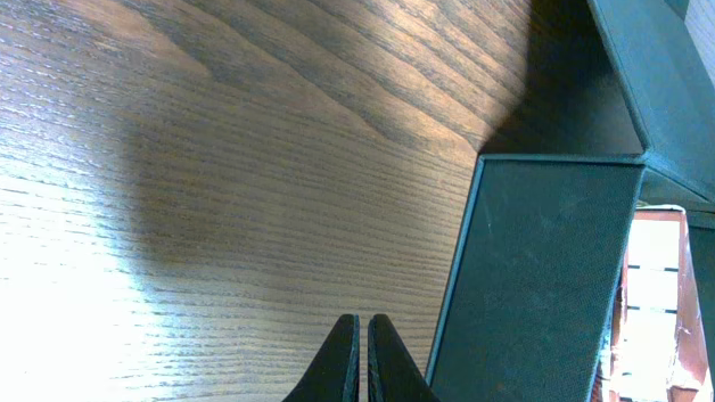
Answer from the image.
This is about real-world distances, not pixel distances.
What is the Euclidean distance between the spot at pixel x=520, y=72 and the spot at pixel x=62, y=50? 21.5 cm
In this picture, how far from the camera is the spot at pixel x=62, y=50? 11.3 cm
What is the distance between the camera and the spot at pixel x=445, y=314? 20.9 cm
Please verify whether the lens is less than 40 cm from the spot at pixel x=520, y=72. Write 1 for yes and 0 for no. 1
